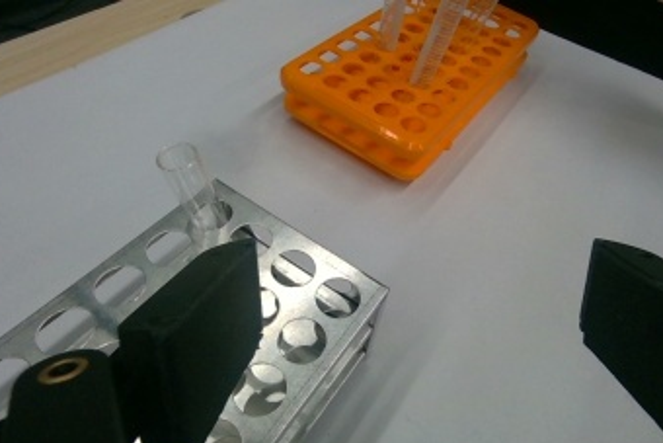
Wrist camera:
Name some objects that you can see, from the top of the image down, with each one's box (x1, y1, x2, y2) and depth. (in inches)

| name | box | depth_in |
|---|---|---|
| orange plastic test tube rack | [281, 6, 538, 181] | 11.9 |
| clear glass test tube | [156, 142, 228, 230] | 6.3 |

